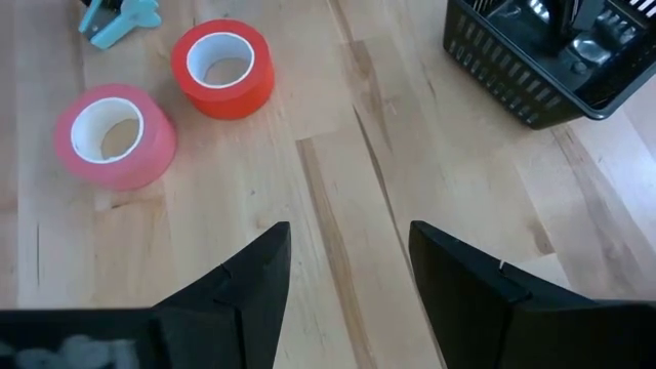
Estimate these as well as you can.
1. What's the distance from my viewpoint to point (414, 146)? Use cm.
Its depth is about 21.7 centimeters.
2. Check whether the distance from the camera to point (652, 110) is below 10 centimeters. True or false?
false
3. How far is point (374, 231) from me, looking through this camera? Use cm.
20.1 centimeters from the camera.
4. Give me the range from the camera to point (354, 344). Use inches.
About 7.2 inches from the camera.
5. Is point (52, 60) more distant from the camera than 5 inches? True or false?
true
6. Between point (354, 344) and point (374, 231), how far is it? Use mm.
Somewhere around 64 millimeters.
